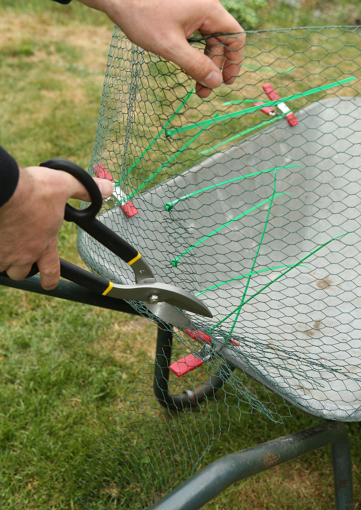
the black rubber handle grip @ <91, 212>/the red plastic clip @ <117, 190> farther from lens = the red plastic clip
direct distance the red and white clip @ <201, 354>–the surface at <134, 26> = 34 cm
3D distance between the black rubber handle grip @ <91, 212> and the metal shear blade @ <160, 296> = 11 cm
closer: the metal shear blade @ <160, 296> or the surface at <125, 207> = the metal shear blade @ <160, 296>
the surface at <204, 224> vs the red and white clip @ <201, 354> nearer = the red and white clip @ <201, 354>
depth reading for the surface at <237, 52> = 72 cm
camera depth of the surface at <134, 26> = 67 cm
